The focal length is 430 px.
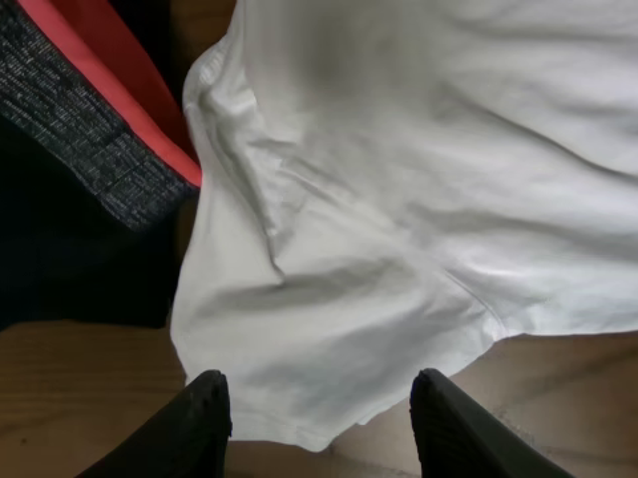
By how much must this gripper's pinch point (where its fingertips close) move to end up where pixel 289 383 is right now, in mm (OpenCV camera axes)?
(-17, 51, 158)

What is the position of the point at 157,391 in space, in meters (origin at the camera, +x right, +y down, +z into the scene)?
(-0.103, 0.097, 0.275)

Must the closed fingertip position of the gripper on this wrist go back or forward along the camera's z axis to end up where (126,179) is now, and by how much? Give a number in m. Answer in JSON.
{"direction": "forward", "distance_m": 0.099}

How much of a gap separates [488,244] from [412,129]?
0.242 feet

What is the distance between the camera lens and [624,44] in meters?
0.213

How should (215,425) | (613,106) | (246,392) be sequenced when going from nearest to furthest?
1. (215,425)
2. (613,106)
3. (246,392)

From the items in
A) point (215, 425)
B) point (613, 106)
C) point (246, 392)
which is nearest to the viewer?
point (215, 425)

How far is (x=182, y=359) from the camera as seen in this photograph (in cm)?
25.7

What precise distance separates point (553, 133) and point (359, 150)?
0.101m

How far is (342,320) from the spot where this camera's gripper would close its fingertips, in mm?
148

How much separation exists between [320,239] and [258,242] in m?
0.035

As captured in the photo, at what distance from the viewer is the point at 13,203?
0.183 metres

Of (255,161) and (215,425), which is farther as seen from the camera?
(255,161)

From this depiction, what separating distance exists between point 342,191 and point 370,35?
83mm

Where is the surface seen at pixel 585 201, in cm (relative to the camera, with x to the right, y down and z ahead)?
(14.0, -2.0, 22.5)

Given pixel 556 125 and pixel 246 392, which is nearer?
pixel 556 125

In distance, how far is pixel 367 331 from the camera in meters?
0.243

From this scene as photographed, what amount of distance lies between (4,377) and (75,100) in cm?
22.1

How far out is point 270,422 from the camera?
0.260m

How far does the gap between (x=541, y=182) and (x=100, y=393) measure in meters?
0.296

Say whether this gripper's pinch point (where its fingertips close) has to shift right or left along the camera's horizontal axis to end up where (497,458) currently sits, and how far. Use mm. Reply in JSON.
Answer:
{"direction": "right", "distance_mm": 24}

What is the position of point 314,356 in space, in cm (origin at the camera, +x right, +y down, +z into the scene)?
(-0.3, 6.8, 24.9)

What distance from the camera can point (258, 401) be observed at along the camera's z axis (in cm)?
25.6

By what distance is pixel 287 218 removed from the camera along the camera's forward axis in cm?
23.7

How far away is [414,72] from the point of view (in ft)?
0.738

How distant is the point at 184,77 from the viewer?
245 mm
